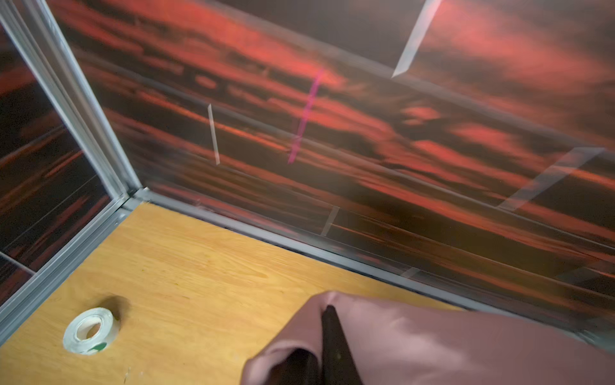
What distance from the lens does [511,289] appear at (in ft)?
1.544

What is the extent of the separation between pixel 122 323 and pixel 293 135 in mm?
391

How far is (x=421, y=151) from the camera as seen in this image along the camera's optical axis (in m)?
0.286

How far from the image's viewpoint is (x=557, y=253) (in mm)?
365

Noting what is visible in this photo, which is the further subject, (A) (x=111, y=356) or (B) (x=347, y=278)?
(B) (x=347, y=278)

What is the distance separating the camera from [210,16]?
23.7cm

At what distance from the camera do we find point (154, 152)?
0.420 m

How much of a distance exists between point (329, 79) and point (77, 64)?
386 millimetres

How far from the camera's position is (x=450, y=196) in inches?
12.87

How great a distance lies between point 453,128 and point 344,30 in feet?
0.527

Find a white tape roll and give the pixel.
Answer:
[90,329]

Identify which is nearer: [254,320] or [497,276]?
[254,320]

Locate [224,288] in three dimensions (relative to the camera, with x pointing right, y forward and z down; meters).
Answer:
(-0.178, 0.412, 0.165)

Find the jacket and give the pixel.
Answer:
(449, 343)

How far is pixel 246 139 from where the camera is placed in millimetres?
340

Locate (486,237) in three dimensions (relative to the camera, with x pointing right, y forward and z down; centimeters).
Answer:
(29.1, 37.2, 6.5)

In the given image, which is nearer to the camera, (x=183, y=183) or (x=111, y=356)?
(x=111, y=356)

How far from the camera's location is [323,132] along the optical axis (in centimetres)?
29.9

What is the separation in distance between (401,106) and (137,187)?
1.935 feet
